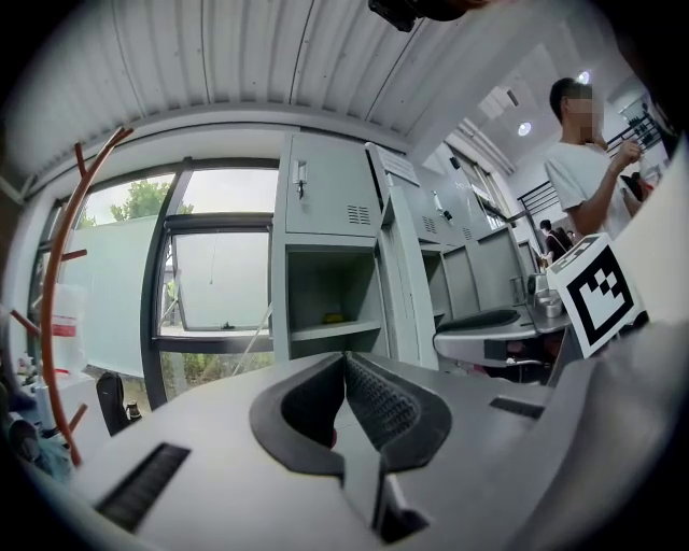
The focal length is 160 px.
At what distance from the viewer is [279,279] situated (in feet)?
1.152

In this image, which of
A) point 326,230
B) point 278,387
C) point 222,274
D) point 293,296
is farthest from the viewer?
point 222,274

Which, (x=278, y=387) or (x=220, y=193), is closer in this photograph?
(x=278, y=387)

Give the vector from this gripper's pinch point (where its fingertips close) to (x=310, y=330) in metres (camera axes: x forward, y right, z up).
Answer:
(0.278, -0.090, -0.091)

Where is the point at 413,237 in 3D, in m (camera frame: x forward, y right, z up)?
(0.200, 0.091, 0.046)

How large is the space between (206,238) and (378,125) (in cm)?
195.1

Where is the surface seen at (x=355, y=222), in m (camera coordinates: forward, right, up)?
(0.461, 0.035, 0.147)

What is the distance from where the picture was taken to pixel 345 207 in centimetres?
46.3

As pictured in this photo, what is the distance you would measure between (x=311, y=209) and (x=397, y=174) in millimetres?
382

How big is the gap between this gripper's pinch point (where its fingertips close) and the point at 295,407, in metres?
0.059

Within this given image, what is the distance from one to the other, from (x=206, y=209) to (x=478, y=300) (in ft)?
5.778

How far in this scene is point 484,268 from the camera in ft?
1.359

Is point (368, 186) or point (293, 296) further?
point (293, 296)

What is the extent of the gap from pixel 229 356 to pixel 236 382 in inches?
46.74

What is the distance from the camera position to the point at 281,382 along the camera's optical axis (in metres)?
0.065

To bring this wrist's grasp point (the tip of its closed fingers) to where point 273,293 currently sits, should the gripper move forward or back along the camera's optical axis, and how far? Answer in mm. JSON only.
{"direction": "forward", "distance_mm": 228}

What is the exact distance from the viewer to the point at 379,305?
1.534 ft

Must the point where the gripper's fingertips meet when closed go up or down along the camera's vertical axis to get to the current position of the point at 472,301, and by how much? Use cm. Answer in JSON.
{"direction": "down", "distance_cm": 4.3}

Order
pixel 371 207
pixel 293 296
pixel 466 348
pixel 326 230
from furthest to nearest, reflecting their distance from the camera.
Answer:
pixel 293 296 > pixel 371 207 > pixel 326 230 > pixel 466 348

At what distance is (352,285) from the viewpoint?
65.7cm

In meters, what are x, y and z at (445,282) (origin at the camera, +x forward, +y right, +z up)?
(0.555, 0.380, -0.036)

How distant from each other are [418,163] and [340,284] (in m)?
1.784

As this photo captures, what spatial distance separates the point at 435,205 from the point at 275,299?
2.373 feet

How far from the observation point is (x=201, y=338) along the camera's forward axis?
0.796m

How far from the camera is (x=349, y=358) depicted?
0.323ft

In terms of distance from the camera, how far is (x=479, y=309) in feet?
1.388
